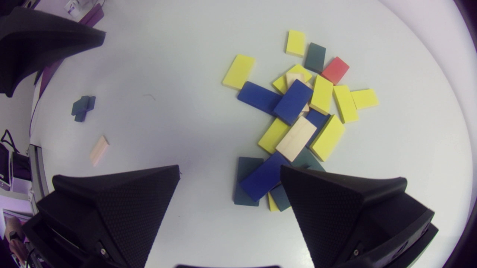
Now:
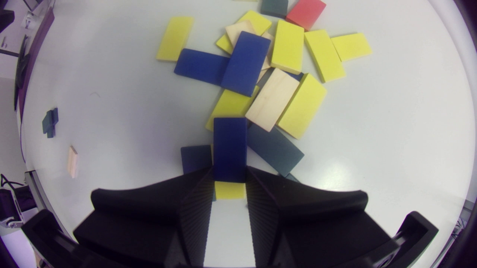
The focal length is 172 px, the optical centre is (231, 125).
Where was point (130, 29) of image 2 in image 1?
[196, 52]
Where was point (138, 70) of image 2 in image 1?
[202, 88]
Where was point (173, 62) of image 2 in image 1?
[236, 89]
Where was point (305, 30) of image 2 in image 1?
[334, 84]
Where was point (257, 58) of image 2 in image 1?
[302, 100]
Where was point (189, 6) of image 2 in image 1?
[251, 50]
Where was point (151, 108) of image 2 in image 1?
[210, 121]
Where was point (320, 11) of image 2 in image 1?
[345, 71]
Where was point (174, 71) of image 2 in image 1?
[237, 96]
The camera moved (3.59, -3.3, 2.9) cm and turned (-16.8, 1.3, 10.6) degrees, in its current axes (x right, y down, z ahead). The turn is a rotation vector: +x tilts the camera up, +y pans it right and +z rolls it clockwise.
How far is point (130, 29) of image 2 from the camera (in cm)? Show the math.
Match in image 1: (196, 52)
Lens distortion: too large to triangulate
Estimated depth ≈ 13.0 cm
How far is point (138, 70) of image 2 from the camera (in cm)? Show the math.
Match in image 1: (202, 88)
Lens distortion: too large to triangulate
Estimated depth ≈ 12.8 cm
